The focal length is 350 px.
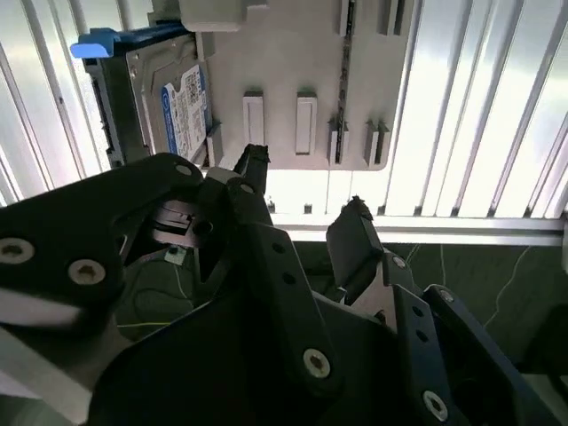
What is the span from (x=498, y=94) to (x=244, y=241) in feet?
1.063

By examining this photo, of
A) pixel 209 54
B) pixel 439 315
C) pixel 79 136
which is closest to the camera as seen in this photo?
pixel 439 315

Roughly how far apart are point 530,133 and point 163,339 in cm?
38.4

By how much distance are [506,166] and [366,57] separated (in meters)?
0.183

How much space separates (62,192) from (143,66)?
0.127m

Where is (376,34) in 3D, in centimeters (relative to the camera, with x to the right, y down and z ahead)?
(7.7, -14.5, 28.5)

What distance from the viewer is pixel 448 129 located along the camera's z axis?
0.333m

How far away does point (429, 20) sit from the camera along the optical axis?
11.26 inches

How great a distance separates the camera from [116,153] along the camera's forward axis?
0.189 m

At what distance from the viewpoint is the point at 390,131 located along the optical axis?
30.8cm

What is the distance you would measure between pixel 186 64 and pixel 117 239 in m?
0.203

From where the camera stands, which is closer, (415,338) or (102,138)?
(415,338)

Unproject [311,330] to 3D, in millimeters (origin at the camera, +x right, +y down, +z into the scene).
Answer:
(6, 23, 69)

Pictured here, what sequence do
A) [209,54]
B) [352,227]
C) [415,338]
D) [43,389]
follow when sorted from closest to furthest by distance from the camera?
[43,389], [415,338], [352,227], [209,54]

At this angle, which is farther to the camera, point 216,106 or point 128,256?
point 216,106

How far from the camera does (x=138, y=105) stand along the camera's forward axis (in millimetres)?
176

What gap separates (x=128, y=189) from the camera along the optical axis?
86 millimetres

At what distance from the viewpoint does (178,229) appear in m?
0.106

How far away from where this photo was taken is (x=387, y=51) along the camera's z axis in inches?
11.54

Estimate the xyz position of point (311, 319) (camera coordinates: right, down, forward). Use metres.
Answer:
(0.006, 0.022, 0.072)

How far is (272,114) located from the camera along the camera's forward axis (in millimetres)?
321

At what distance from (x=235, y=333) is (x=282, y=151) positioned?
0.924ft

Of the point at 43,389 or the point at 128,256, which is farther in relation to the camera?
the point at 128,256
